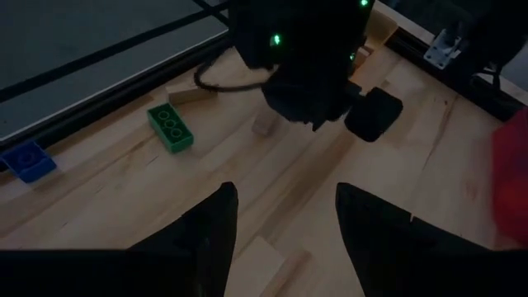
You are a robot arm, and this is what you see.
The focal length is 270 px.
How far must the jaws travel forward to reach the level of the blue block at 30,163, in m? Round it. 0.16
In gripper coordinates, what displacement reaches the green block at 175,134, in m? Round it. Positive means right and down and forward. (-0.13, 0.04, 0.23)
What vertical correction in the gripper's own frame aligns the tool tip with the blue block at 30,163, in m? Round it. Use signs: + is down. 0.05
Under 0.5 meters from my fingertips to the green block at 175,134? Yes.
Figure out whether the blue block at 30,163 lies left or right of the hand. left
